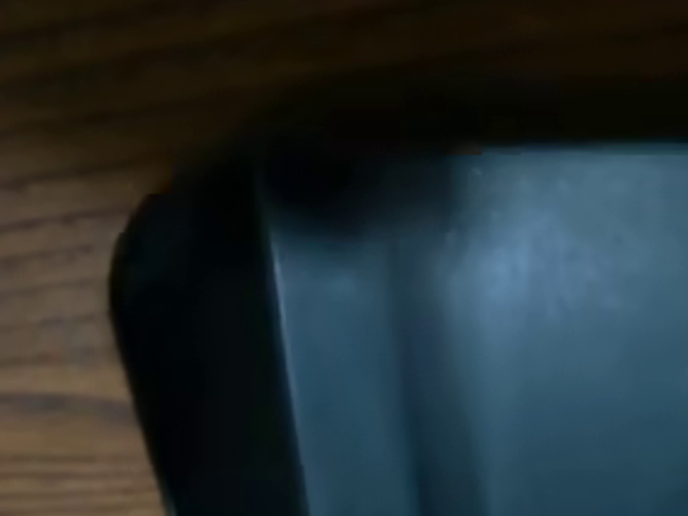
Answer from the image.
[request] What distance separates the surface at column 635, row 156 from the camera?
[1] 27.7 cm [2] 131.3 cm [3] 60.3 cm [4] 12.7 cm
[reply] [4]
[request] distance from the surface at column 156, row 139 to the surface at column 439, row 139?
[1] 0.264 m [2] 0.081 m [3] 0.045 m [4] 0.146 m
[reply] [3]
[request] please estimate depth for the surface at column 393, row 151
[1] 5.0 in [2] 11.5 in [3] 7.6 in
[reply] [1]
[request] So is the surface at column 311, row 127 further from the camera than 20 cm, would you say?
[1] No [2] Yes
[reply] [1]
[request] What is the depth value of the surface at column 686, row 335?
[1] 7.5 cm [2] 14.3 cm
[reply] [2]
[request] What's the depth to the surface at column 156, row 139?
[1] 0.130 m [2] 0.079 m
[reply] [1]
